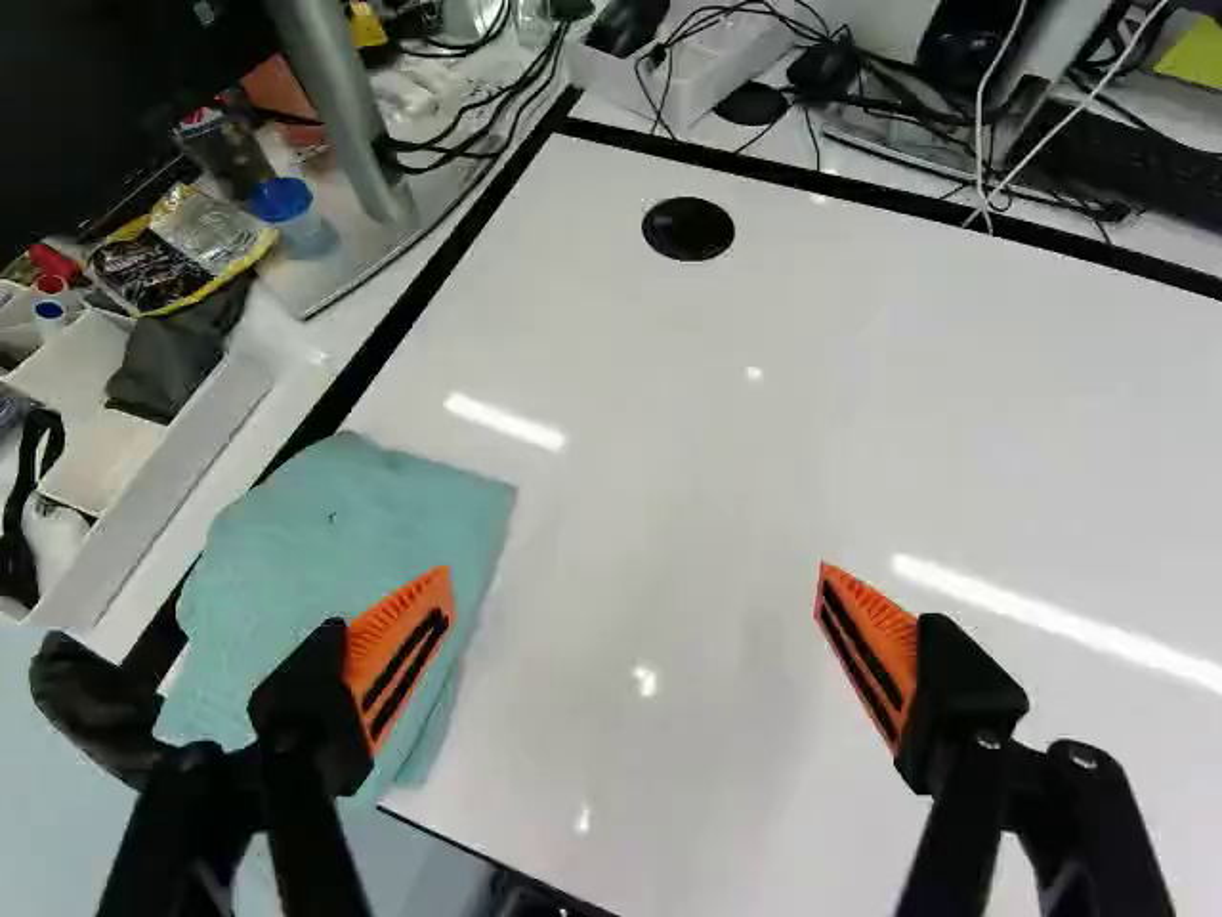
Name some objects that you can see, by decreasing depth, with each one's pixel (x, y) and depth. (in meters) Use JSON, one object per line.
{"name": "black computer mouse", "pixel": [823, 71], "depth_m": 0.497}
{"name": "silver monitor stand", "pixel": [375, 214], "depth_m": 0.475}
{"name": "white tray", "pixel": [705, 67], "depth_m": 0.459}
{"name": "blue-lidded container", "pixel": [285, 203], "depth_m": 0.436}
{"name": "white tray", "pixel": [115, 545], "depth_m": 0.316}
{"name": "teal cloth", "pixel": [346, 522], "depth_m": 0.276}

